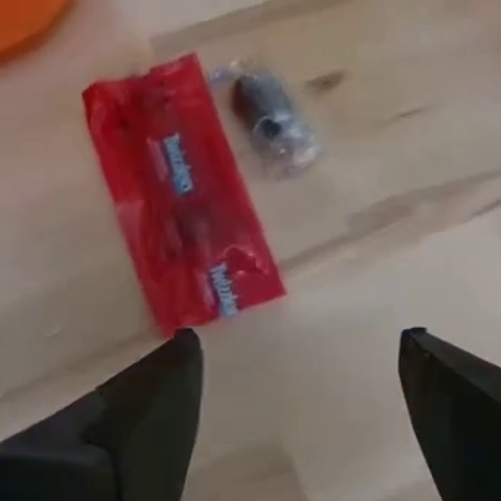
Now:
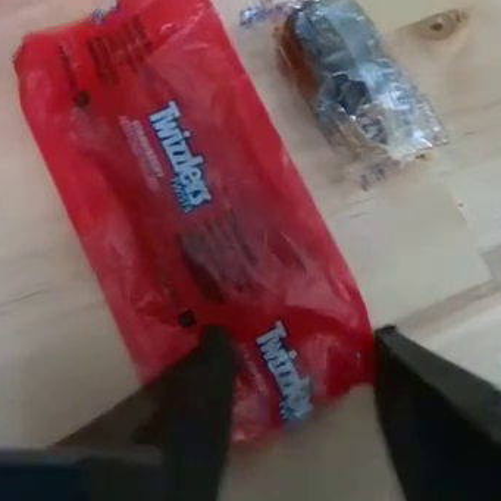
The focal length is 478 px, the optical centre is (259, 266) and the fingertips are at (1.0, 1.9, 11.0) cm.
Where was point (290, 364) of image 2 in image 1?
[228, 287]
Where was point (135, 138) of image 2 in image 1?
[154, 152]
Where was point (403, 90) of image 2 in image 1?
[300, 127]
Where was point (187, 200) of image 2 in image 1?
[179, 189]
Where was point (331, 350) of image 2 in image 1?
[251, 280]
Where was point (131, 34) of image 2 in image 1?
[157, 90]
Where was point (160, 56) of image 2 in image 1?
[173, 105]
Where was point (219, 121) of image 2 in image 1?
[199, 142]
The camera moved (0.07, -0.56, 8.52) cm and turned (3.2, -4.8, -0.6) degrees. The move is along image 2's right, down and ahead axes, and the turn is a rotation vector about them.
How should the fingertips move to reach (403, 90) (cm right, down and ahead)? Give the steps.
Match in image 1: (300, 127)
Lens distortion: small
Corrected for the turn = (300, 127) rotated by (-3.2, 4.8, 0.6) degrees = (341, 155)
Shift in y = 155 − 90 = 65 px
Pixels from centre = 155 − 266 = -111 px
Depth = (focal length × move down − pixels from centre × move ahead) / shift = (478 × (-0.56) − (-111) × 8.52) / 65 = (-267.68 − (-945.72)) / 65 = 678.04 / 65 = 10.4 cm
Right of the camera = (x − centre x) × depth / focal length = (403 − 259) × 10.4 / 478 = 3.1 cm
Down from the camera = (y − centre y) × depth / focal length = (90 − 266) × 10.4 / 478 = -3.8 cm
From the fingertips = (right, down, depth) − fingertips = (3.1, -3.8, 10.4) − (1.0, 1.9, 11.0) = (2.1, -5.7, -0.6) cm
Between the fingers? no
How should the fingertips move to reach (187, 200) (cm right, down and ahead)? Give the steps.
Match in image 1: (179, 189)
Lens distortion: small
Corrected for the turn = (179, 189) rotated by (-3.2, 4.8, 0.6) degrees = (221, 216)
Shift in x = 221 − 187 = 34 px
Pixels from centre = 221 − 259 = -38 px
Depth = (focal length × move right − pixels from centre × move ahead) / shift = (478 × 0.07 − (-38) × 8.52) / 34 = (33.46 − (-323.76)) / 34 = 357.22 / 34 = 10.5 cm
Right of the camera = (x − centre x) × depth / focal length = (187 − 259) × 10.5 / 478 = -1.6 cm
Down from the camera = (y − centre y) × depth / focal length = (200 − 266) × 10.5 / 478 = -1.4 cm
From the fingertips = (right, down, depth) − fingertips = (-1.6, -1.4, 10.5) − (1.0, 1.9, 11.0) = (-2.6, -3.3, -0.5) cm
Between the fingers? no
